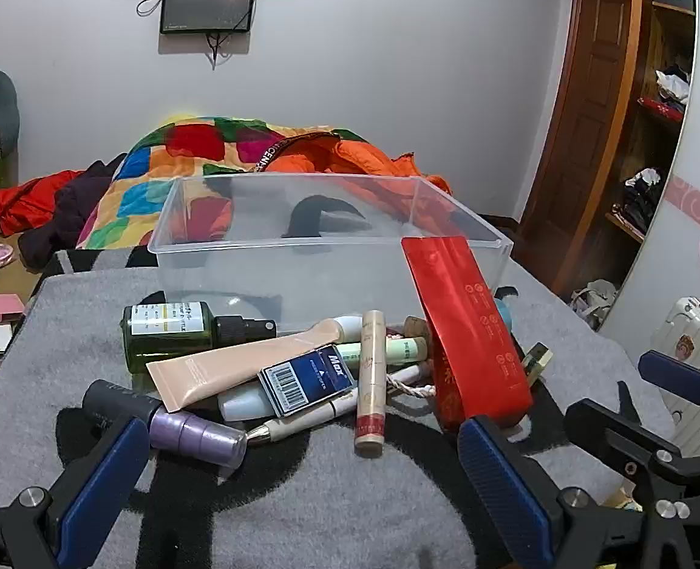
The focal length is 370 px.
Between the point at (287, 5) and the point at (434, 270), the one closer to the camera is the point at (434, 270).
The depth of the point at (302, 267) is 9.2 inches.
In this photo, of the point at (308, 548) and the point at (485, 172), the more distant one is the point at (485, 172).
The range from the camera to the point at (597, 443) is 4.2 inches.
